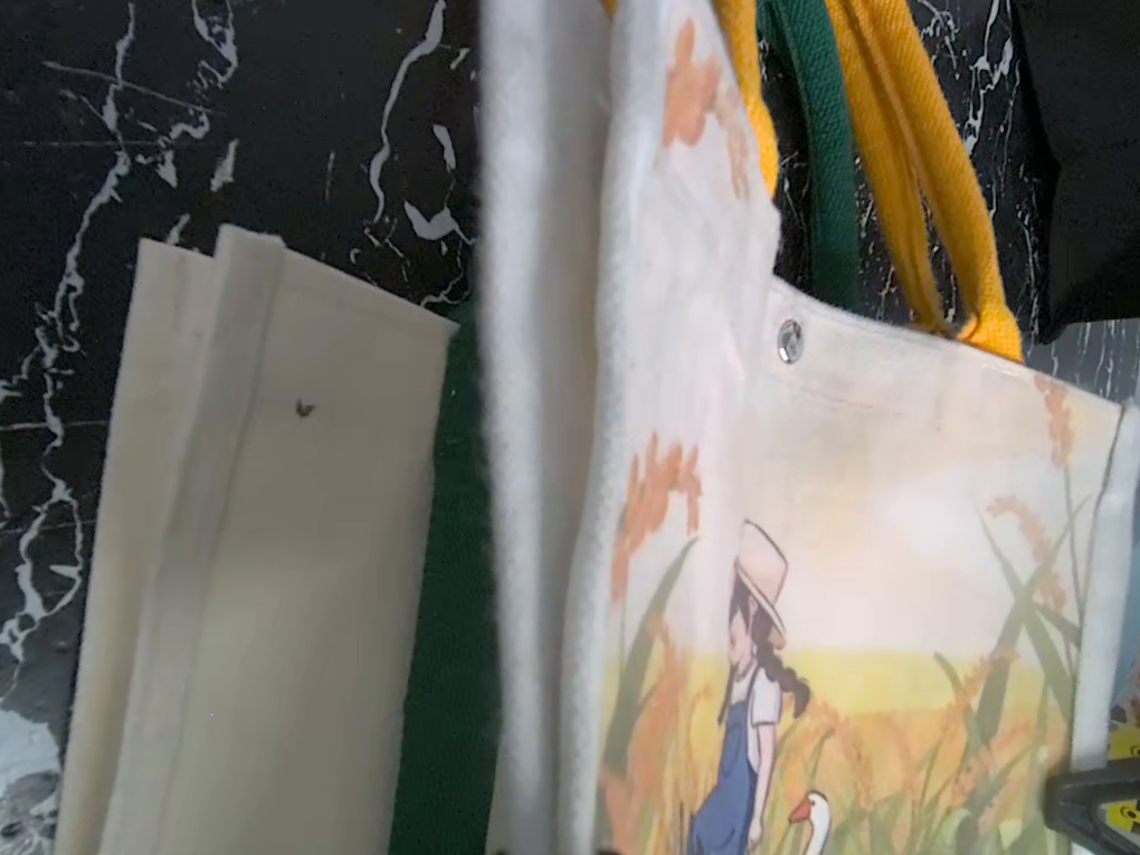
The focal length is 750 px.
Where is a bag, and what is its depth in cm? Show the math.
Pixel: (233, 749)
Edge pixels: (77, 684), (399, 727)
Size in pixels = sqrt((399 - 77)^2 + (727 - 684)^2) = 325 px
Physical size: about 7.9 cm
Distance = focal length * physical size / size in pixels = 750 * 7.9 / 325 = 18.2 cm
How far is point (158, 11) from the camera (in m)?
0.16
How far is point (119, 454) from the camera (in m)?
0.16
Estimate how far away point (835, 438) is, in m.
0.22
